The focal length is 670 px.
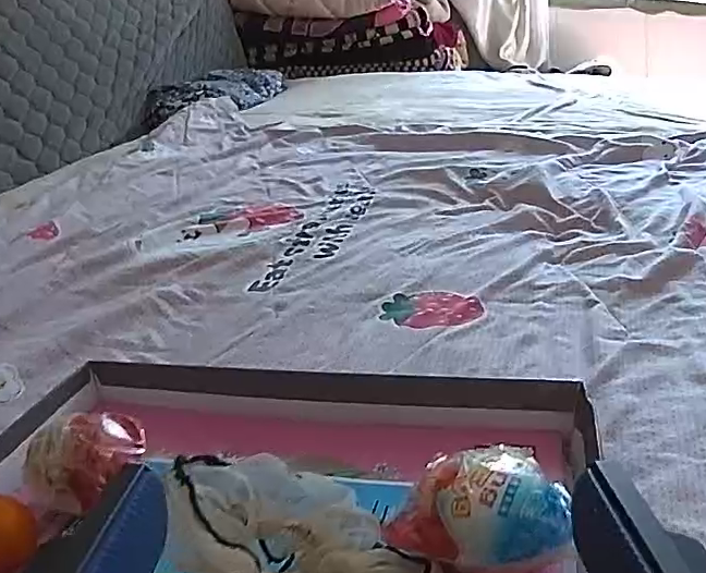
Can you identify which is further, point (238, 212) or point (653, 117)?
point (653, 117)

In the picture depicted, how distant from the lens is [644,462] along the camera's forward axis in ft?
1.006

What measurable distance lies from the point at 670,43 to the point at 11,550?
114.33 inches

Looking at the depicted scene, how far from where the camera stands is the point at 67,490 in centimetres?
28.3

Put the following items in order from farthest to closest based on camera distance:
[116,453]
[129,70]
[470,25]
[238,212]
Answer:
[470,25], [129,70], [238,212], [116,453]

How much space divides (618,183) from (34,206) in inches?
27.50

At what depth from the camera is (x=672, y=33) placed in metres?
2.450

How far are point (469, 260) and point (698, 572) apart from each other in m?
0.483

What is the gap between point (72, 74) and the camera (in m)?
1.158

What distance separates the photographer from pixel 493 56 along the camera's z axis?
2436 millimetres

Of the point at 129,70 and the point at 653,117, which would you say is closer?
the point at 653,117

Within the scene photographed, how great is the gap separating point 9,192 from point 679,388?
97.9cm

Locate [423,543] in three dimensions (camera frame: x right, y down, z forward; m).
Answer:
(0.026, 0.097, 0.239)

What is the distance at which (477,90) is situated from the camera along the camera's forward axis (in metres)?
1.407

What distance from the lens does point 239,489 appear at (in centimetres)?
21.9

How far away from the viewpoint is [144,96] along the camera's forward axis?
1.378 m

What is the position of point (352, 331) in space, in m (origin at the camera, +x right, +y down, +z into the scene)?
(0.000, 0.032, 0.470)

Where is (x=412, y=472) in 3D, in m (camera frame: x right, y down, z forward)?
(0.029, 0.091, 0.319)

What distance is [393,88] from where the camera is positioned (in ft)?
4.882

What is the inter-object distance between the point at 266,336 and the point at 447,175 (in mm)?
357

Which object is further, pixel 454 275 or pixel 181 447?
pixel 454 275

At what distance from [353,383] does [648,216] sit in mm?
404

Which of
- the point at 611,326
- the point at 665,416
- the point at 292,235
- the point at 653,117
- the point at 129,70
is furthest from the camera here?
the point at 129,70
